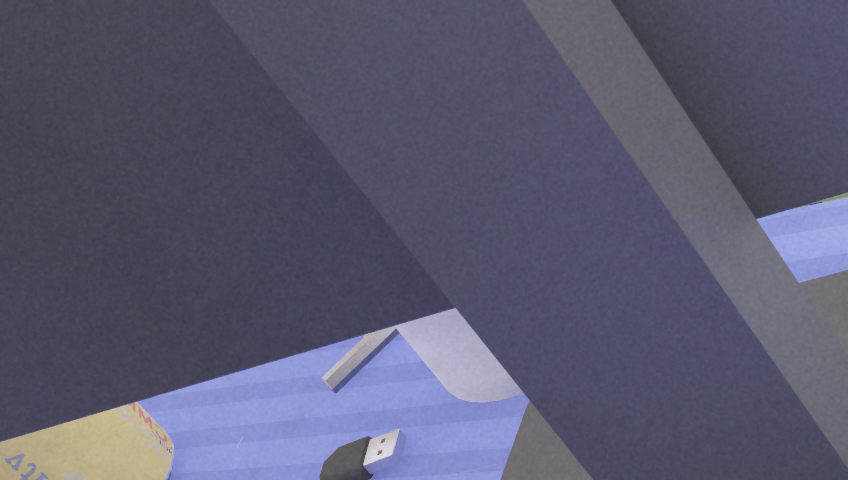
What's farther from the viewpoint: pixel (x=158, y=112) or pixel (x=773, y=229)?
pixel (x=773, y=229)
Depth of the plug located at (x=364, y=457) from the viewer?
20.9 inches
how far apart pixel (x=158, y=112) and the plug located at (x=364, y=457)
7.8 inches
Tell me the distance from the viewpoint to pixel (x=249, y=309).
15.8 inches
Which is farther from the spot the photo was taken from, pixel (x=434, y=369) or pixel (x=222, y=184)?
pixel (x=434, y=369)
What's farther from the viewpoint: pixel (x=649, y=214) or pixel (x=346, y=409)?
pixel (x=346, y=409)
